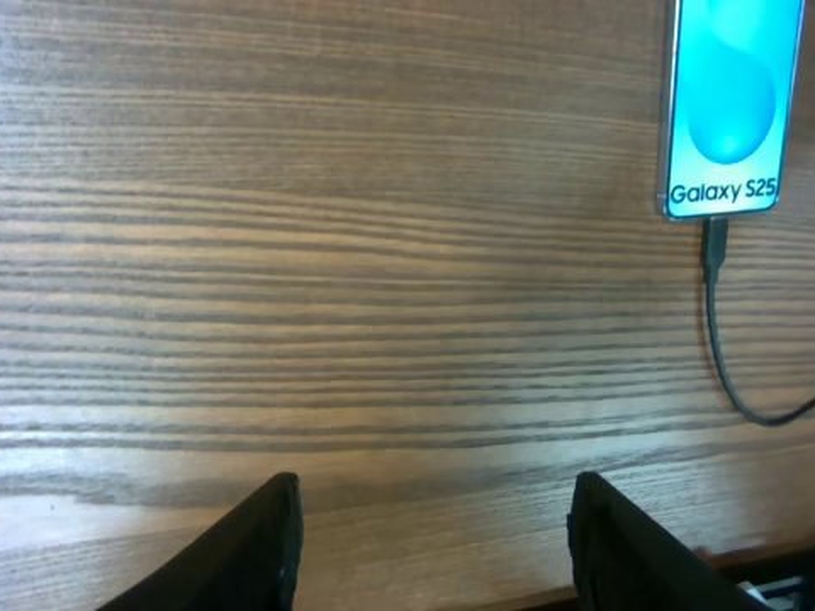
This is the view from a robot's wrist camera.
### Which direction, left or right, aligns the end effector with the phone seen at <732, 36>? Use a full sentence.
In this image, the phone seen at <732, 36> sits on the gripper's right.

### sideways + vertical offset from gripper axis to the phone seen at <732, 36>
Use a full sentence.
The alignment correction needed for the phone seen at <732, 36> in the gripper's own frame is 13.5 cm right and 7.4 cm up.

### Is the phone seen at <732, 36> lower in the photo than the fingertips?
No.

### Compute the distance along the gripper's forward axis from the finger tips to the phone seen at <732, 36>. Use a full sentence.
Moving straight along its axis, the tool tip reaches the level of the phone seen at <732, 36> after 21.1 cm.

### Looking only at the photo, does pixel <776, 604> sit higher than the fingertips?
No.

